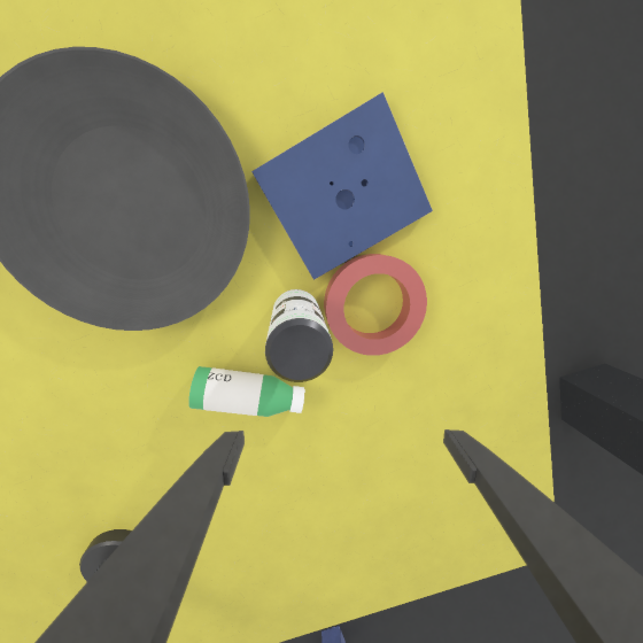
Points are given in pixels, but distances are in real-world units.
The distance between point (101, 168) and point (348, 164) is 0.24 meters.
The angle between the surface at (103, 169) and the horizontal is 0°.
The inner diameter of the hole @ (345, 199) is 0.02 meters.
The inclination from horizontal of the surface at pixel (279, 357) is 0°.
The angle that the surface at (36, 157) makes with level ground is 29°.
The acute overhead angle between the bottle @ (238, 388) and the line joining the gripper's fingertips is 11°.
